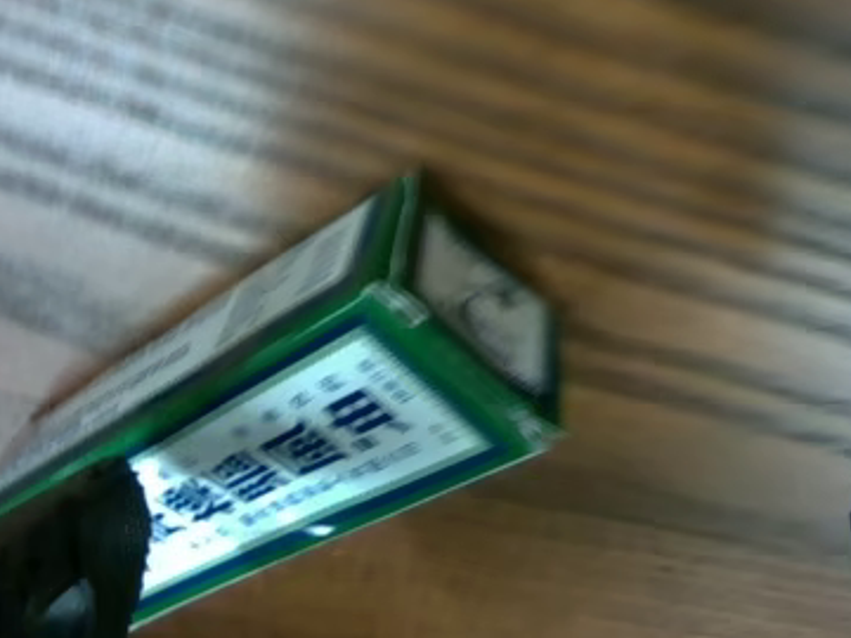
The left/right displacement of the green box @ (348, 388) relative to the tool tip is 1.7 centimetres left.
